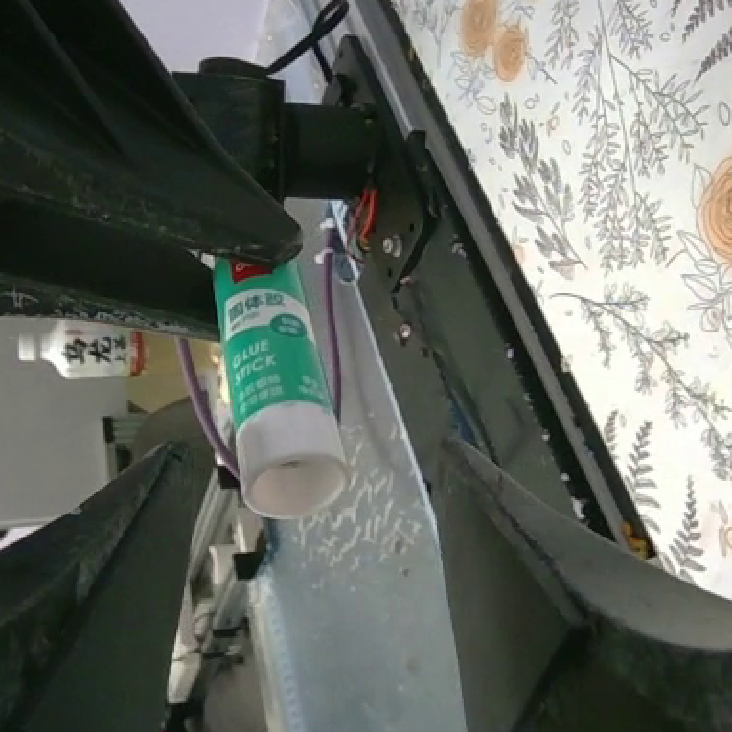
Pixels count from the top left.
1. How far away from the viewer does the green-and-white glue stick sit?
About 14.2 centimeters
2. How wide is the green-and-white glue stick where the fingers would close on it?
About 1.8 centimeters
